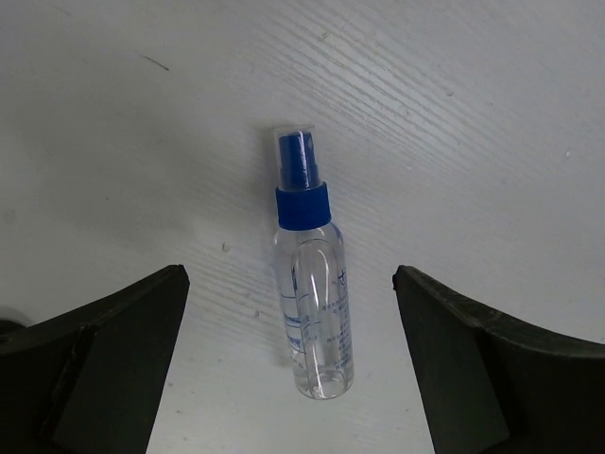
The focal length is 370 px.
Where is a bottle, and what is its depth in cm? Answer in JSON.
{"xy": [309, 246], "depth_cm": 15.8}
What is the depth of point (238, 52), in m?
0.146
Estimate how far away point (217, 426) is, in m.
0.213
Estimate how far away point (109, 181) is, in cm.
15.4
